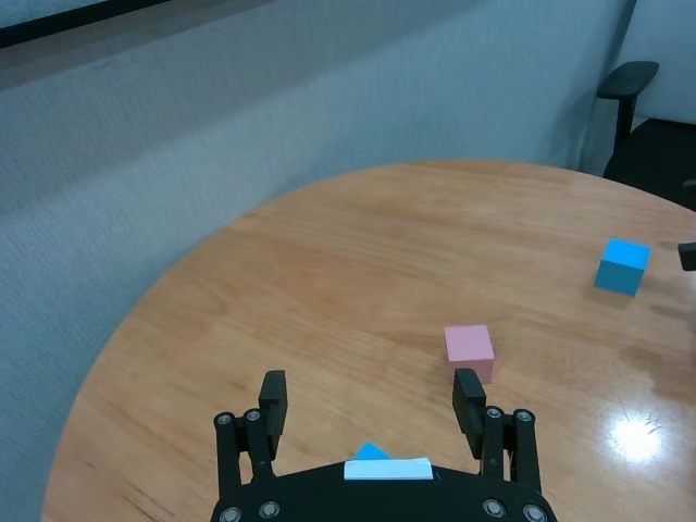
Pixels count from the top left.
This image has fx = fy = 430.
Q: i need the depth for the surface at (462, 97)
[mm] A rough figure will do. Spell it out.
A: seven hundred sixty-seven millimetres
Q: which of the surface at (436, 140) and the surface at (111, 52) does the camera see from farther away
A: the surface at (436, 140)
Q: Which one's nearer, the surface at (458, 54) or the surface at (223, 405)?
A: the surface at (223, 405)
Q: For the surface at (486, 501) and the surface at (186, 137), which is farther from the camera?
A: the surface at (186, 137)
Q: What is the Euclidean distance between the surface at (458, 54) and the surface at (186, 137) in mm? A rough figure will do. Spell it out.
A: four hundred ninety-five millimetres
